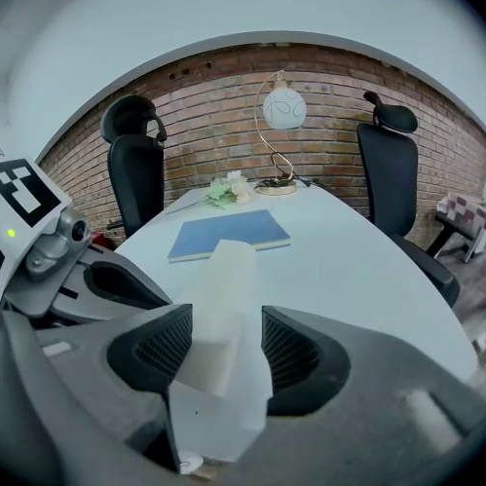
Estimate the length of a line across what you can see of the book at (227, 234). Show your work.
Physical span ~ 20.9 cm
Edge pixels: (174, 242), (280, 227)
Span in pixels = sqrt((280 - 174)**2 + (242 - 227)**2) = 107 px
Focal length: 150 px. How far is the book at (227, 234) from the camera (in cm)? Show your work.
Distance = focal length * physical span / span in pixels = 150 * 20.9 / 107 = 29.3 cm
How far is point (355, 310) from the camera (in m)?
0.119
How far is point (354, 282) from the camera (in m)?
0.148
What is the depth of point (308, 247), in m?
0.224
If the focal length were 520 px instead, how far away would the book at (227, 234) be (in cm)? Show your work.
Distance = focal length * physical span / span in pixels = 520 * 20.9 / 107 = 101.6 cm
